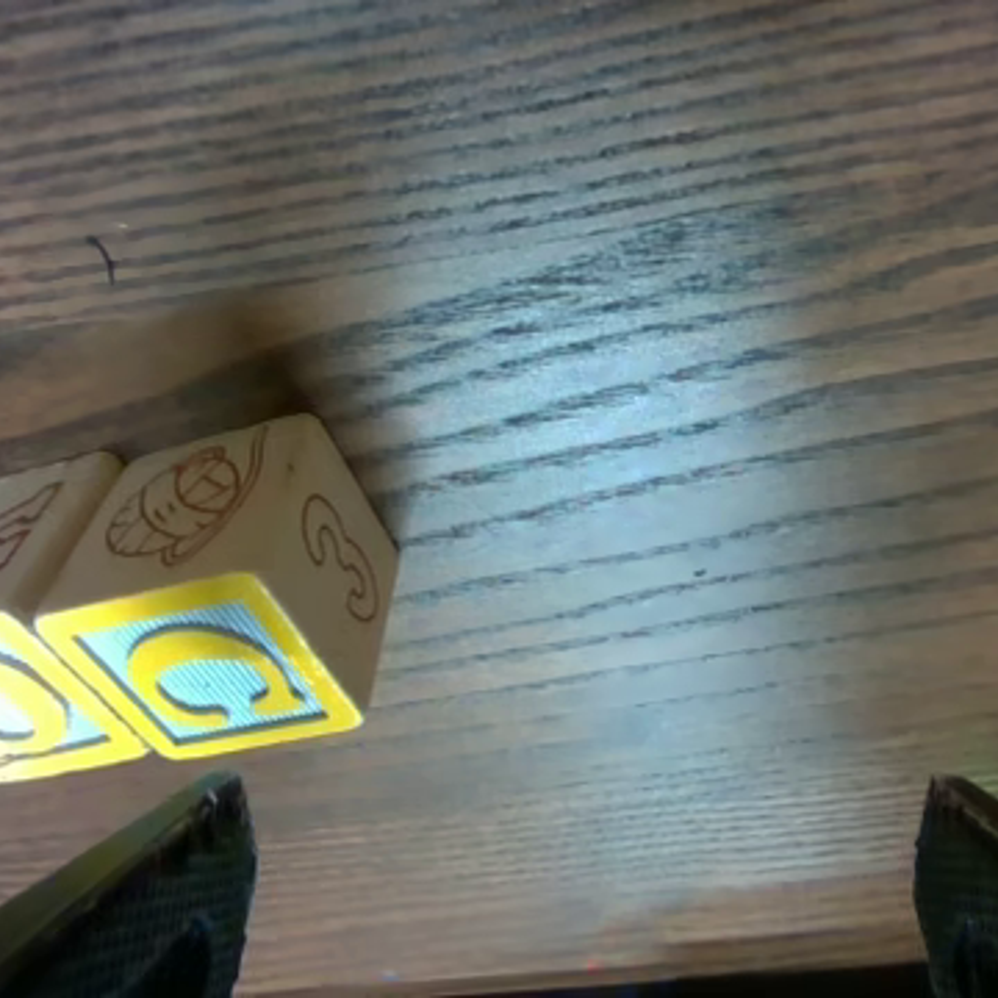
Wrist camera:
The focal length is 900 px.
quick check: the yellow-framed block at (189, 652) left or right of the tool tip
Pretty sure it's left.

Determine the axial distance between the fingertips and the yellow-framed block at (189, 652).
Estimated 0.016m.

